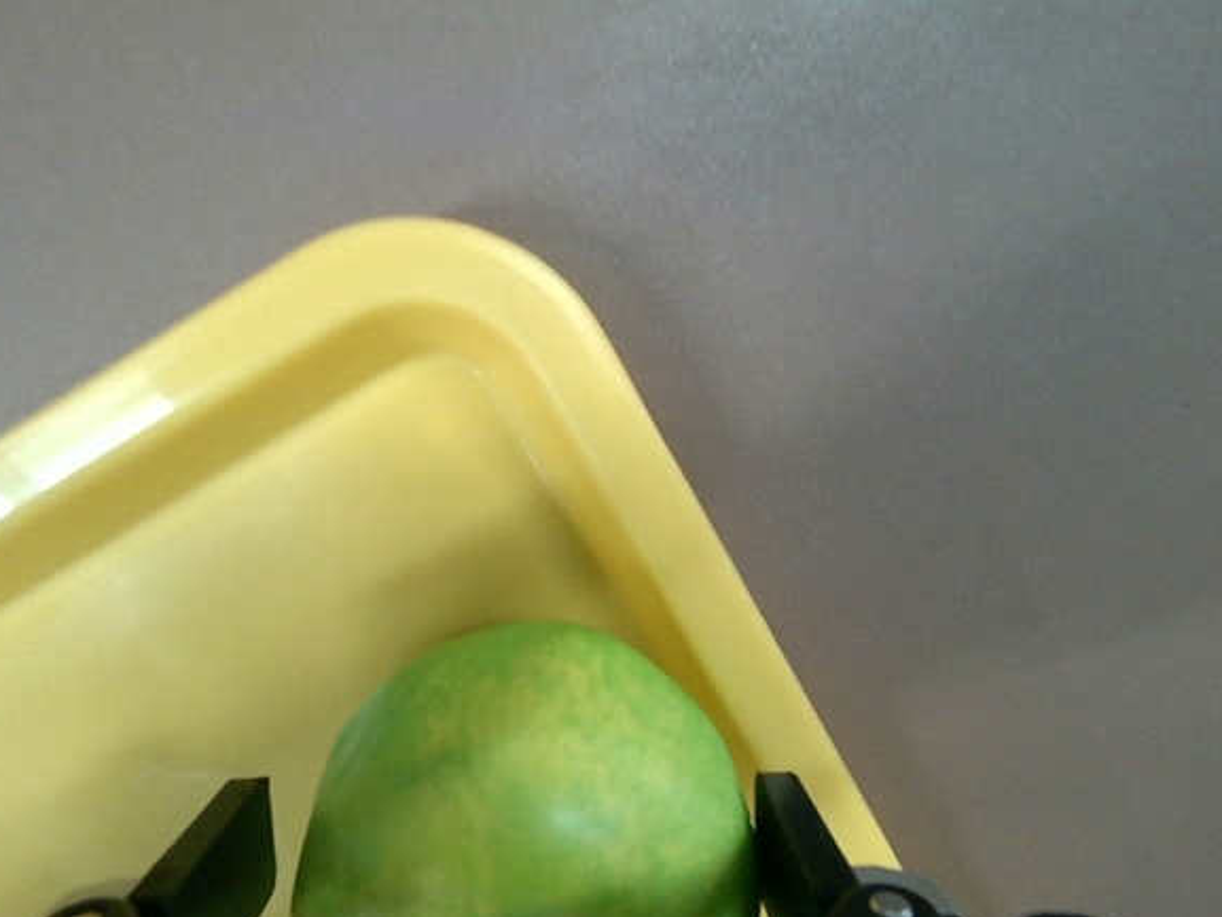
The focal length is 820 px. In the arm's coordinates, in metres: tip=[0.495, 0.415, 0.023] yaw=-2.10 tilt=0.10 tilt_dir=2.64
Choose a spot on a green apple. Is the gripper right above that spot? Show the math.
Green apple: pixel (532, 829)
Going straight down, the gripper lands at: (514, 790)
Offset right in the picture ≈ 0.006 m
Offset up in the picture ≈ 0.023 m, after correcting for the viewing angle (in raw pixels, the point is below the landing spot)
Picture right, in the arm's axes = (cos(yaw), sin(yaw)) = (cos(-2.10), sin(-2.10)) = (-0.505, -0.863)
Picture up, in the arm's axes = (-sin(yaw), cos(yaw)) = (0.863, -0.505)
Move = offset right × picture right + offset up × picture up = 0.006 × (-0.505, -0.863) + 0.023 × (0.863, -0.505) = (0.017, -0.017) m
Goal = tip + move = (0.495, 0.415) + (0.017, -0.017) = (0.512, 0.398) m
Distance to move = √(0.017² + (-0.017)²) = 0.024 m
Lined up (within 0.02 m)? 0.024 ≥ 0.02, so no
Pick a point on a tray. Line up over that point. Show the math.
Tray: pixel (397, 447)
Going straight down, the gripper lands at: (514, 790)
Offset right in the picture ≈ -0.023 m
Offset up in the picture ≈ 0.067 m
Picture right, in the arm's axes = (cos(yaw), sin(yaw)) = (cos(-2.10), sin(-2.10)) = (-0.505, -0.863)
Picture up, in the arm's axes = (-sin(yaw), cos(yaw)) = (0.863, -0.505)
Move = offset right × picture right + offset up × picture up = -0.023 × (-0.505, -0.863) + 0.067 × (0.863, -0.505) = (0.069, -0.014) m
Goal = tip + move = (0.495, 0.415) + (0.069, -0.014) = (0.564, 0.401) m
Distance to move = √(0.069² + (-0.014)²) = 0.070 m
Already lined up (within 0.02 m)? 0.070 ≥ 0.02, so no
